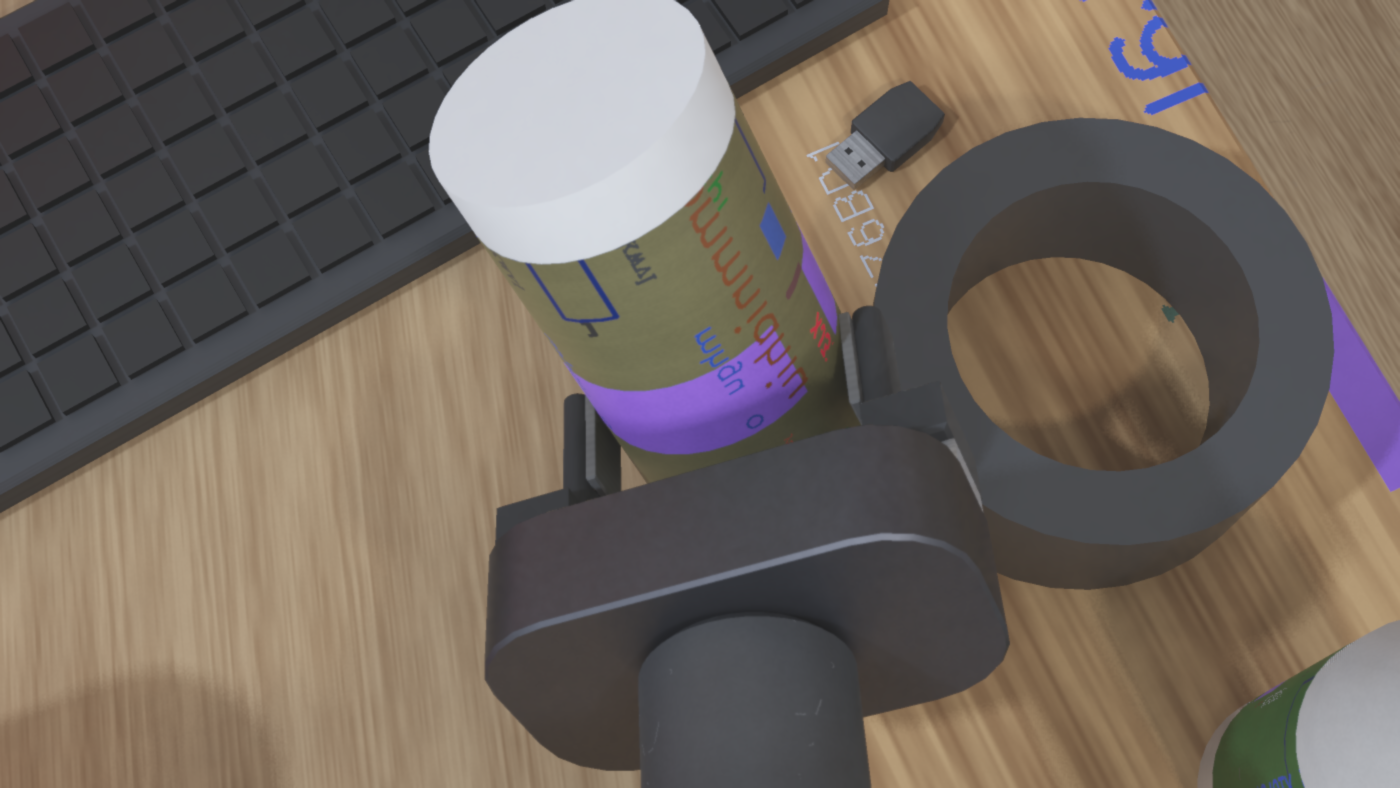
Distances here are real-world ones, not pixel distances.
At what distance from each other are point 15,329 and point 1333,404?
0.354 metres

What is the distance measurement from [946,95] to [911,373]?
114 mm

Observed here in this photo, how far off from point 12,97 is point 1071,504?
12.15 inches

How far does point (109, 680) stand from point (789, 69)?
249mm

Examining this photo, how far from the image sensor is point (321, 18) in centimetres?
50.4

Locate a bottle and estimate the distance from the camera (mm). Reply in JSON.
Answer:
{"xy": [645, 233], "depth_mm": 315}

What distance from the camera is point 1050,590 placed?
0.462 metres

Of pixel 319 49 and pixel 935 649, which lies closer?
pixel 935 649

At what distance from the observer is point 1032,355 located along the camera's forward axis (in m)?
0.483

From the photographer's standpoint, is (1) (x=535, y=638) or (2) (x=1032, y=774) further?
(2) (x=1032, y=774)

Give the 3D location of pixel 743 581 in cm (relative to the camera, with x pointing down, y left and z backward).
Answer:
(3.3, -0.8, -31.3)

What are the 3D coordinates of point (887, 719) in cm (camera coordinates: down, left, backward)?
(8.3, -4.8, -45.2)

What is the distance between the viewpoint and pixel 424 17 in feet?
1.640

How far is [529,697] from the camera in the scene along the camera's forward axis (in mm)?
338

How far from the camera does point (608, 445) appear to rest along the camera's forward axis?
1.253ft

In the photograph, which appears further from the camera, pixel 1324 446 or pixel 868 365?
pixel 1324 446

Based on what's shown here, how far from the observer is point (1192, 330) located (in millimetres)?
483

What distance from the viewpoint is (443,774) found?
448mm

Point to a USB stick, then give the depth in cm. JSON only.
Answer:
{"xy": [886, 134], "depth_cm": 49.7}
